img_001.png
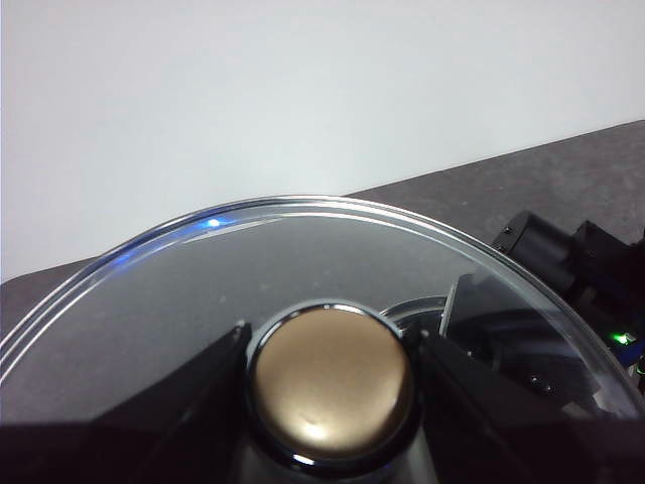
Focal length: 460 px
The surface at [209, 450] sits 93 millimetres from the camera.
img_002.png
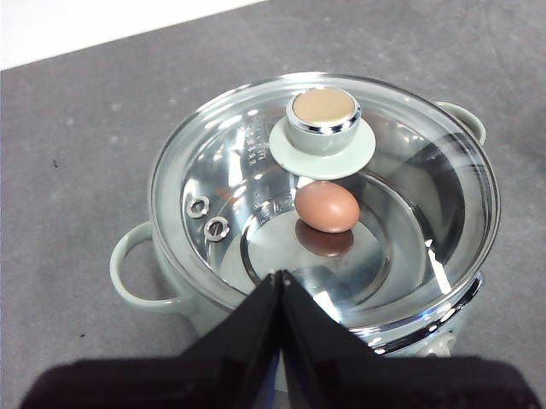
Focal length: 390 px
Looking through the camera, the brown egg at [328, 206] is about 304 millimetres away.
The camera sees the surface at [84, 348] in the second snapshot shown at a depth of 347 millimetres.
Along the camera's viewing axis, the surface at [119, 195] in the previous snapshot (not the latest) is 748 millimetres out.
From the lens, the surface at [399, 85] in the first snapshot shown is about 820 millimetres away.
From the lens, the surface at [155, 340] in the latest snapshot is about 350 millimetres away.
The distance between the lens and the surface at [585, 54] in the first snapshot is 915 millimetres.
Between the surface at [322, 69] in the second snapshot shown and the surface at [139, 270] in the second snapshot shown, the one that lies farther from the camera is the surface at [322, 69] in the second snapshot shown.
